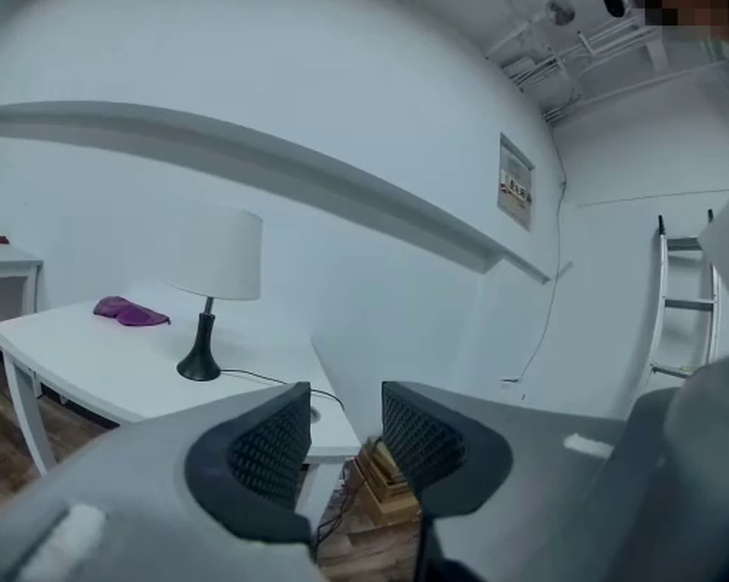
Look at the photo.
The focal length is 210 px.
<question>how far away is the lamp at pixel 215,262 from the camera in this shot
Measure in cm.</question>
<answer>31 cm</answer>
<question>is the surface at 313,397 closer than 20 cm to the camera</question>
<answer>No</answer>
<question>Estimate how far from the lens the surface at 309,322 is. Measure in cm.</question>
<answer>85 cm</answer>
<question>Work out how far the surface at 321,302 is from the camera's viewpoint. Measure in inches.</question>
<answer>34 in</answer>
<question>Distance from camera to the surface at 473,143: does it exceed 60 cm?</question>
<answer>Yes</answer>
